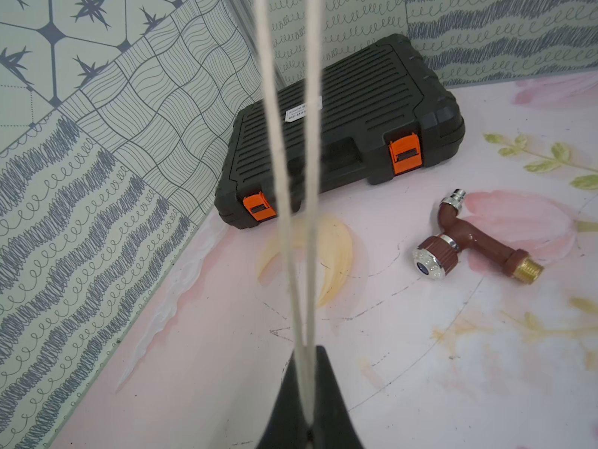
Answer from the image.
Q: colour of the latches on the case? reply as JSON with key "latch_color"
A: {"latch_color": "orange"}
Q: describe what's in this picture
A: A black ribbed hard case with orange latches and a brown tap-like fitting with a brass threaded end lie on a floral-print surface next to patterned fabric or wall covering, with blurry gripper parts in the foreground.
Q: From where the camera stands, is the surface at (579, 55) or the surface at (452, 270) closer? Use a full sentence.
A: Measured from the camera, the closer of the surface at (579, 55) and the surface at (452, 270) is the surface at (452, 270).
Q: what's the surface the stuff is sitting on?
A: A pale pink and white floral-print surface
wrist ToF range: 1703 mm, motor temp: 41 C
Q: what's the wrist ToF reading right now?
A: The wrist ToF range reads 1703 mm.
